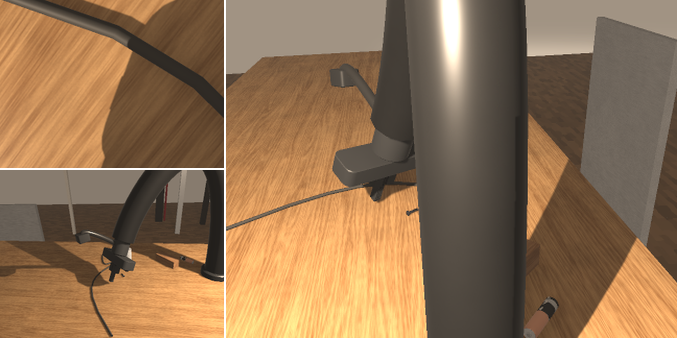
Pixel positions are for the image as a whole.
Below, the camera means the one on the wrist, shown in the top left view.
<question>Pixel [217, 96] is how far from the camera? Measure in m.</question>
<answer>0.153m</answer>
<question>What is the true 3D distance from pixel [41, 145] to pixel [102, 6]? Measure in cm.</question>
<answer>5.8cm</answer>
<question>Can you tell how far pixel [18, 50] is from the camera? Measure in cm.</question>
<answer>15.8cm</answer>
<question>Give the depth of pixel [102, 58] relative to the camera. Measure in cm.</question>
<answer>15.7cm</answer>
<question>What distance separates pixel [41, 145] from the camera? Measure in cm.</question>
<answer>16.3cm</answer>
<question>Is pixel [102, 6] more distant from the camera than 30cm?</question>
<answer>nope</answer>
